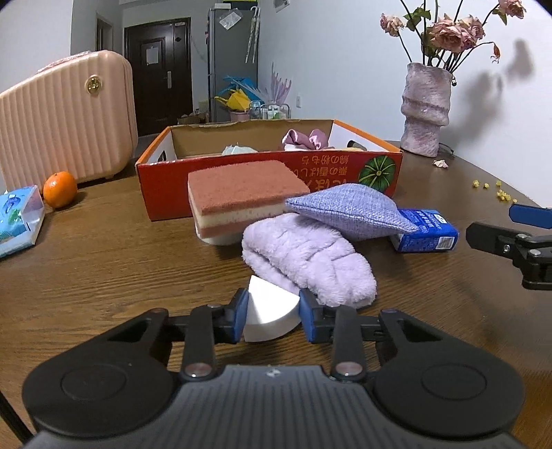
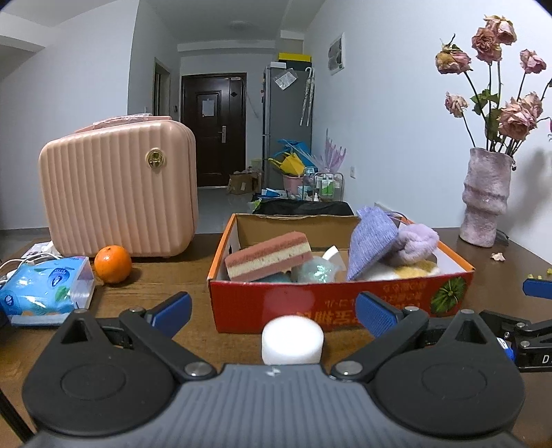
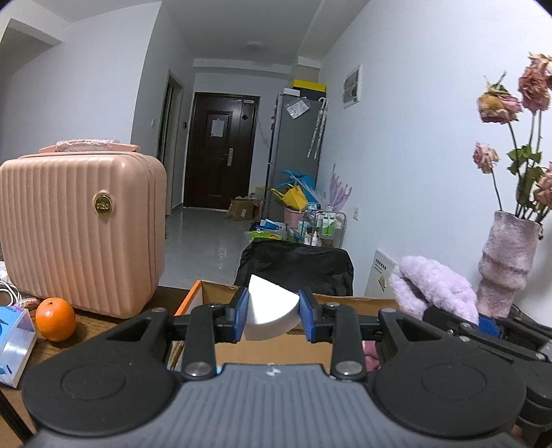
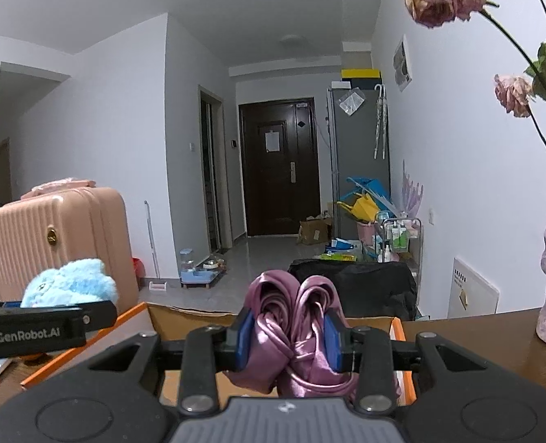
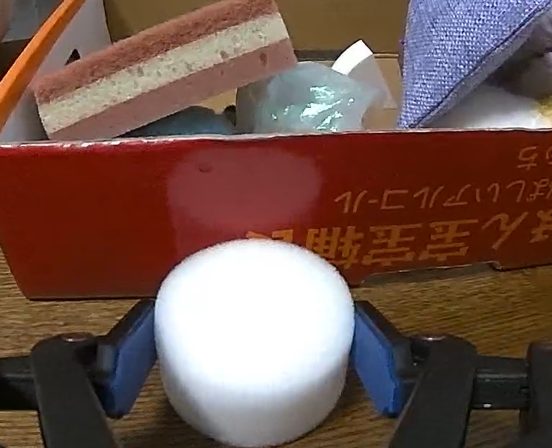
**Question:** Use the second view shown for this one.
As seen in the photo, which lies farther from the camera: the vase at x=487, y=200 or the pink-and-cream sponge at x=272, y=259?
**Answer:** vase

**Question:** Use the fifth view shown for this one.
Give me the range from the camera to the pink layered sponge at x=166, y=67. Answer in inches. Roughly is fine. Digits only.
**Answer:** 7

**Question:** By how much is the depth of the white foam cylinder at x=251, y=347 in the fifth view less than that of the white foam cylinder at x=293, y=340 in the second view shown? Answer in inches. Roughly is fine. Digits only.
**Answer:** 4

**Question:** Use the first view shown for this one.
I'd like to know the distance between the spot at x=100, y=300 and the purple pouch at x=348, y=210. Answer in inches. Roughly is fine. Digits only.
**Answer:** 8

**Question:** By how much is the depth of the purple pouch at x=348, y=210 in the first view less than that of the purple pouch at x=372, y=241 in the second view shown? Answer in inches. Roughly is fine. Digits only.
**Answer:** 5

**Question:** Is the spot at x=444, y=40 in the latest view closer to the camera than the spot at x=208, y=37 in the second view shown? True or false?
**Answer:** True.

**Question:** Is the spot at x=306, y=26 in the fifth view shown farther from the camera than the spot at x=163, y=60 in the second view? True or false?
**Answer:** False.

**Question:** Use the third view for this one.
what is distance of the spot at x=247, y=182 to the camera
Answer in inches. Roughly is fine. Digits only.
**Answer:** 178

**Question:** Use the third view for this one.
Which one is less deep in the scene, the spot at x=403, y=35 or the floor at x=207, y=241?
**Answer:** spot at x=403, y=35

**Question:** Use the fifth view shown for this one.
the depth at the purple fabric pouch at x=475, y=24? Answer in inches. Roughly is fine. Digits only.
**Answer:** 8

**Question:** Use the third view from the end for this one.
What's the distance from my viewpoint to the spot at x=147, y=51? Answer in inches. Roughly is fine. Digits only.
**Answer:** 74

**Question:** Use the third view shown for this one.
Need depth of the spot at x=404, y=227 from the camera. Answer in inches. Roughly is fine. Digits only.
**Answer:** 45

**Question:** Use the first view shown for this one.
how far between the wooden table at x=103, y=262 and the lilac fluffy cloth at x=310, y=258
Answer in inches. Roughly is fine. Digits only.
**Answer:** 8

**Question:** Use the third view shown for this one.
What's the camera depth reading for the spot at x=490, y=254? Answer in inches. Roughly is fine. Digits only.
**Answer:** 16

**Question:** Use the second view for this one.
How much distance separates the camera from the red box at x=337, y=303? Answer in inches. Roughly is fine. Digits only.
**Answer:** 10

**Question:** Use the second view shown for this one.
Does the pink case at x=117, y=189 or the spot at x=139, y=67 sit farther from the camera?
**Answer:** spot at x=139, y=67

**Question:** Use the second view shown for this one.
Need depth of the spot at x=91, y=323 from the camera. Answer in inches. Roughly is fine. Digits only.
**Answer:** 3

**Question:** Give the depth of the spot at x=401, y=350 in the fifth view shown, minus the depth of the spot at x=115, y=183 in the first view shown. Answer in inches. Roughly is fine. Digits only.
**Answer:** -10

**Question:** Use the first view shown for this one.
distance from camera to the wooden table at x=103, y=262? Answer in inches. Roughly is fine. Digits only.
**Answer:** 8

